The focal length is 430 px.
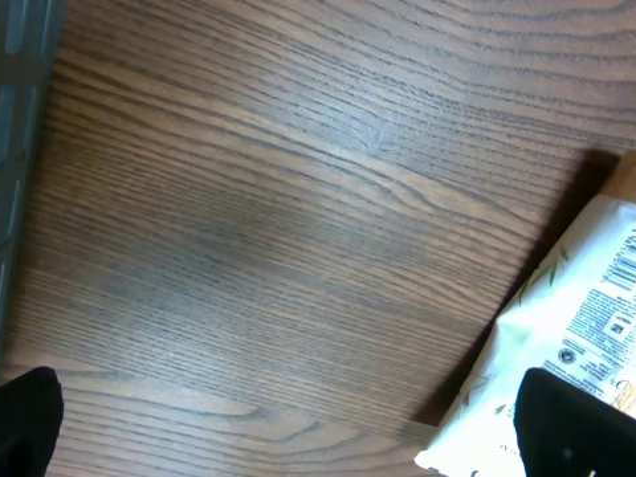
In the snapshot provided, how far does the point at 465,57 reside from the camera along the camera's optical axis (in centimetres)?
22.2

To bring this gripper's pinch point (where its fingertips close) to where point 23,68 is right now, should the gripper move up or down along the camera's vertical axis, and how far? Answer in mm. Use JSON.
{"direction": "up", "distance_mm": 99}

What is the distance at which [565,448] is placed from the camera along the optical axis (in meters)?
0.077

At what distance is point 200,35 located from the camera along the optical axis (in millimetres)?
197

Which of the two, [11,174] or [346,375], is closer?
[11,174]

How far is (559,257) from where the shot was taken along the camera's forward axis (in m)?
0.242

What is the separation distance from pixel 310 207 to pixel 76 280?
131 millimetres

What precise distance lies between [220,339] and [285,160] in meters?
0.108

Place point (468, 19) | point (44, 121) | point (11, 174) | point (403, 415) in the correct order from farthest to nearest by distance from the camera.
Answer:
point (403, 415) > point (468, 19) > point (44, 121) > point (11, 174)

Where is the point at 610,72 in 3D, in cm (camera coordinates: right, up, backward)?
(15.2, 8.7, -23.7)

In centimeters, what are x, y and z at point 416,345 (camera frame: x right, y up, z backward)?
(5.9, -6.5, -26.6)

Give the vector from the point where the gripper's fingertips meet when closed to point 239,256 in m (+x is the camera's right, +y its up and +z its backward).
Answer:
(-0.034, 0.024, -0.136)

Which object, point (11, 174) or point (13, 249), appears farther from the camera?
point (13, 249)

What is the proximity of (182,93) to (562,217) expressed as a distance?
0.720 feet

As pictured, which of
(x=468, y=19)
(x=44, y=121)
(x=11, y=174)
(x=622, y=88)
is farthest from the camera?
(x=622, y=88)

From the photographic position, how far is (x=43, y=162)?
7.87 inches

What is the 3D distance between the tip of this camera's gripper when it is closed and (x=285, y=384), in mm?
173

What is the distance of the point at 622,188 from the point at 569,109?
0.049 meters

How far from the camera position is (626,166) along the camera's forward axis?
227mm

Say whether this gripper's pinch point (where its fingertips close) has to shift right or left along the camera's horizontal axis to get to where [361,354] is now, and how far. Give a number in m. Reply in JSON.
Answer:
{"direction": "right", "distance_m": 0.034}

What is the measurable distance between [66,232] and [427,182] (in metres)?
0.192

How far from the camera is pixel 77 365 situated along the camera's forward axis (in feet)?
0.765

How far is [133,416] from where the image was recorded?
249mm

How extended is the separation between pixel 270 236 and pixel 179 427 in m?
0.133

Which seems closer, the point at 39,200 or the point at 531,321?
the point at 39,200

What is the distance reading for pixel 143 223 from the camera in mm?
217

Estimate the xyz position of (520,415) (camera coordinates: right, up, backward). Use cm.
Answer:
(4.1, -3.6, -9.0)
